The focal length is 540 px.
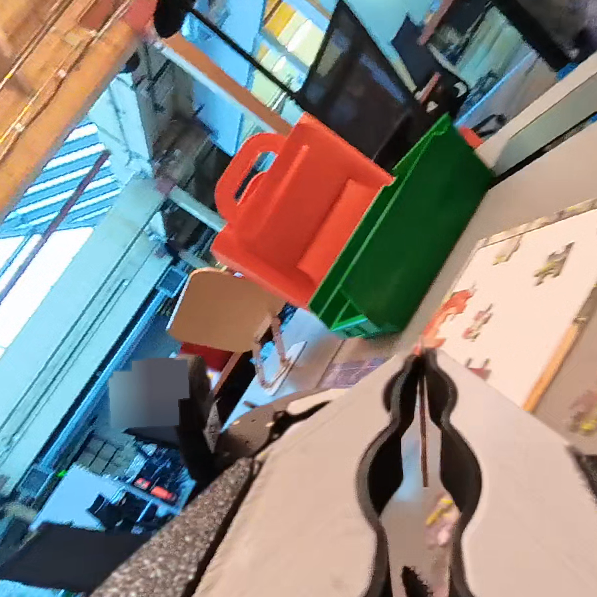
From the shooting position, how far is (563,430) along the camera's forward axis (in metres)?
0.273

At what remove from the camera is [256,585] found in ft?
0.227

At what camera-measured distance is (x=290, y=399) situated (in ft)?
1.639

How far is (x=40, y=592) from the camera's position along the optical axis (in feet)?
8.084

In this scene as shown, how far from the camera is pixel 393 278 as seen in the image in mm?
701

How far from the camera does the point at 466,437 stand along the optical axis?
92mm

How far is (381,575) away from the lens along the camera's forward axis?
6.6 centimetres

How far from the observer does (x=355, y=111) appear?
163.4 cm

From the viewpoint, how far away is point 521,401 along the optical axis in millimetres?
332
